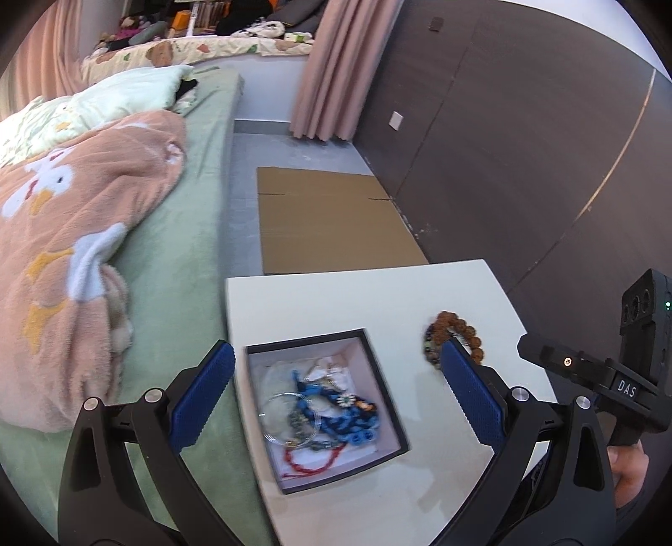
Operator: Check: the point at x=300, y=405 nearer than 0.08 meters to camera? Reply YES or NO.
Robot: NO
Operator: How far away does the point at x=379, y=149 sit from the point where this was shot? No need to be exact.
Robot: 1.39 meters
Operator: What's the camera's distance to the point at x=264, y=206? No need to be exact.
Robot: 1.06 meters
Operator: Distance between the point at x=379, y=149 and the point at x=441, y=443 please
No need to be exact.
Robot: 1.49 meters
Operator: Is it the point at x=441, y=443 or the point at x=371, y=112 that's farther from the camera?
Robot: the point at x=371, y=112
